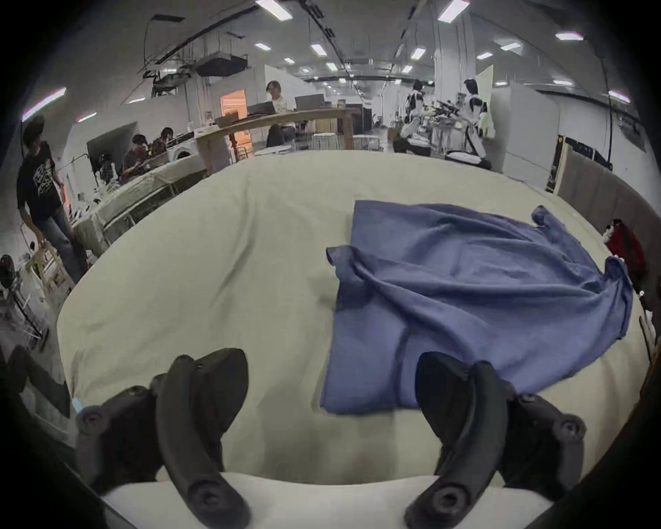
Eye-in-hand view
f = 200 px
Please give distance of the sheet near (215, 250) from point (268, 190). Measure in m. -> 0.240m
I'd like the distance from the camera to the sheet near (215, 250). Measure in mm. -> 255mm
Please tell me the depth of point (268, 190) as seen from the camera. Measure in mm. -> 435mm
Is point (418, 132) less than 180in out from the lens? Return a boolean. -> True
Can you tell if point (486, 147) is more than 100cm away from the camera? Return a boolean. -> True
